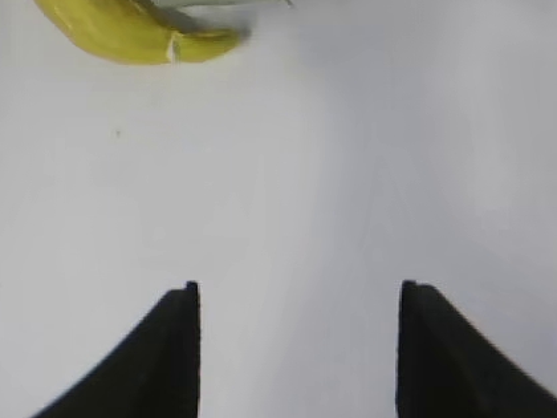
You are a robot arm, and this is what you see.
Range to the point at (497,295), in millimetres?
262 millimetres
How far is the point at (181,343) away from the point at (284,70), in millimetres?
195 millimetres
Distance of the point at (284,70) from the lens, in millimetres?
279 millimetres
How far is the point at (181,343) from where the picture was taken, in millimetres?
103 millimetres
